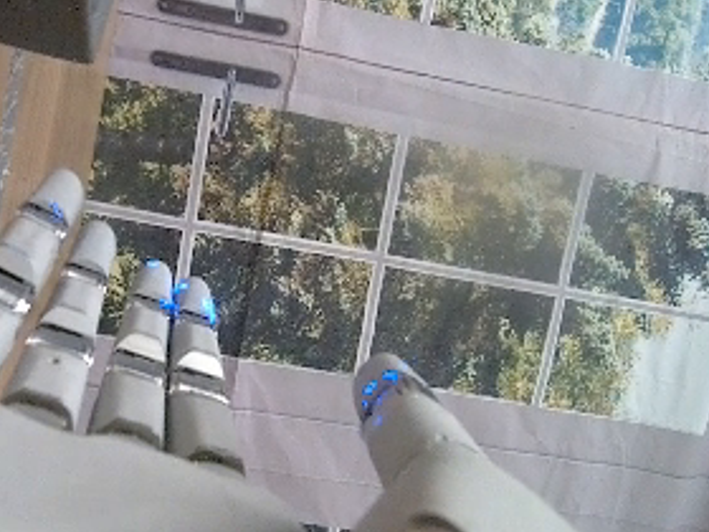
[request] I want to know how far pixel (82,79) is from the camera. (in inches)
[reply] I'd estimate 16.2 in.
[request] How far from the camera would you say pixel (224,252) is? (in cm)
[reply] 55.5 cm from the camera.
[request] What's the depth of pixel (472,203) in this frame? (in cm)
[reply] I'd say 63.3 cm.
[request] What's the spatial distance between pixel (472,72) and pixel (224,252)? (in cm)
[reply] Roughly 29.6 cm in a straight line.
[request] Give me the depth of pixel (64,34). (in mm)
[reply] The depth is 182 mm.
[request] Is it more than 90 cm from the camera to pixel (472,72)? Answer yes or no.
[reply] no
